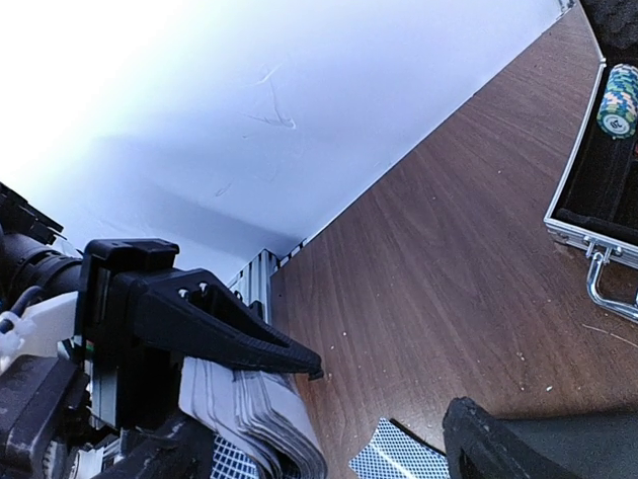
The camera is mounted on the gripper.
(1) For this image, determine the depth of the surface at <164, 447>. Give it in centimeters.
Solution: Looks like 6.6 cm.
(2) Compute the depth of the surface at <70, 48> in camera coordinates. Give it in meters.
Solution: Depth: 0.361 m.
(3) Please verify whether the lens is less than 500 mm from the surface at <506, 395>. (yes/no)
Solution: yes
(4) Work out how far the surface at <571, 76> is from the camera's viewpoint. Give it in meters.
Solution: It's roughly 0.304 m from the lens.
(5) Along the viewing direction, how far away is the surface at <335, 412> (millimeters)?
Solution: It's 335 mm away.
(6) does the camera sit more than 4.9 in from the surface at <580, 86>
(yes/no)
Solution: yes
